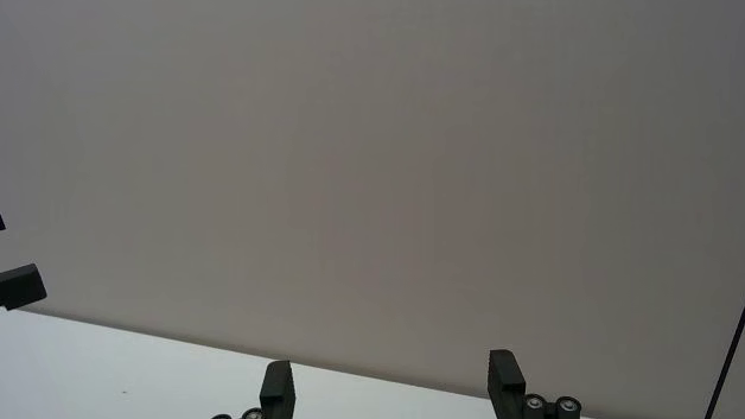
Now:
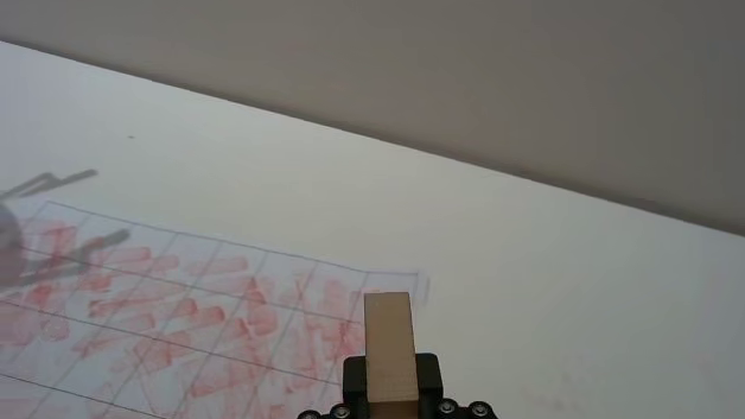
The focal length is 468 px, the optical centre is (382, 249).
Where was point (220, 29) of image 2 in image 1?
[208, 294]
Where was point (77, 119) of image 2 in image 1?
[74, 380]
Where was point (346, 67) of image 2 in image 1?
[316, 320]
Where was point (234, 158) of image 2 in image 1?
[223, 405]
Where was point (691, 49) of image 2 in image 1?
[565, 303]
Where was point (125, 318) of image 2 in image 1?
out of view
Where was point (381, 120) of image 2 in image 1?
[345, 358]
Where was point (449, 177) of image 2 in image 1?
[407, 404]
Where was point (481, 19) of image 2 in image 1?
[419, 287]
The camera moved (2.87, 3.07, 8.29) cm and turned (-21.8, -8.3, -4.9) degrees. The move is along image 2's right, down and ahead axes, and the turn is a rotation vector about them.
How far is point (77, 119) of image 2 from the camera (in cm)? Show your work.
In image 1: (74, 380)
Lens distortion: small
Corrected for the turn = (74, 380) rotated by (21.8, 8.3, 4.9) degrees = (167, 174)
Disparity in x = 167 − 77 = 90 px
Pixels from centre = 167 − 382 = -215 px
Depth = (focal length × move right − pixels from centre × move ahead) ÷ disparity = (468 × 2.87 − (-215) × 8.29) ÷ 90 = (1343.16 − (-1782.35)) ÷ 90 = 3125.51 ÷ 90 = 34.7 cm
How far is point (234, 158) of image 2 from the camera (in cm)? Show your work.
In image 1: (223, 405)
Lens distortion: small
Corrected for the turn = (223, 405) rotated by (21.8, 8.3, 4.9) degrees = (297, 209)
Disparity in x = 297 − 234 = 63 px
Pixels from centre = 297 − 382 = -85 px
Depth = (focal length × move right − pixels from centre × move ahead) ÷ disparity = (468 × 2.87 − (-85) × 8.29) ÷ 63 = (1343.16 − (-704.65)) ÷ 63 = 2047.81 ÷ 63 = 32.5 cm
